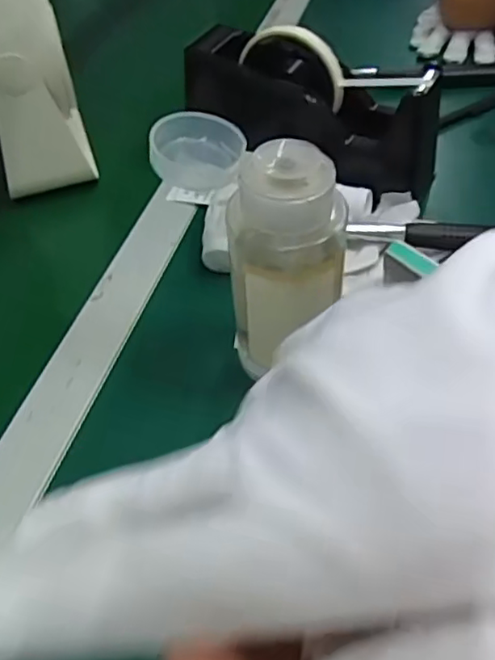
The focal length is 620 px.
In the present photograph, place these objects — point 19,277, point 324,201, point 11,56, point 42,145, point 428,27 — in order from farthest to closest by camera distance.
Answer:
point 428,27
point 19,277
point 42,145
point 11,56
point 324,201

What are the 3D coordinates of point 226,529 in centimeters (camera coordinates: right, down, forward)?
(-0.4, 3.6, 11.4)

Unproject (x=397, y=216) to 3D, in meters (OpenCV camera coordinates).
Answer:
(0.112, -0.084, 0.457)

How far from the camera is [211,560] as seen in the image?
0.110 meters

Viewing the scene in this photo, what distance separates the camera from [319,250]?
29.4 centimetres

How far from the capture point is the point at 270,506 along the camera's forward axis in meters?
0.113

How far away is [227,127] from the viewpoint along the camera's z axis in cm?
31.0

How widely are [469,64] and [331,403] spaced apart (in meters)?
0.595

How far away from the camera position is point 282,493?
0.373 feet

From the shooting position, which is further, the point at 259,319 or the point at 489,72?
the point at 489,72

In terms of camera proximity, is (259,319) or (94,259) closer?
(259,319)

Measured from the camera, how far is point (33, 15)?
16.79 inches

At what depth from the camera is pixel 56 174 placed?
19.48 inches

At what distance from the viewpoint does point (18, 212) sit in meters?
0.523

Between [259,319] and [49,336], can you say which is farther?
[49,336]

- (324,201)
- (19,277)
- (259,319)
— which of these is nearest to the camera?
(324,201)

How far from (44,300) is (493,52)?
508 millimetres

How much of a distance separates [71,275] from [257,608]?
0.490m

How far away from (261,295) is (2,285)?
1.037 ft

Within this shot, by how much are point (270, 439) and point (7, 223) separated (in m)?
0.463

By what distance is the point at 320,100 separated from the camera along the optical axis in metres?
0.442

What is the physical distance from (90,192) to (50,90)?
97mm

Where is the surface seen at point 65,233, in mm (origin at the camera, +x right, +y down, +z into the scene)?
(-157, -85, 543)
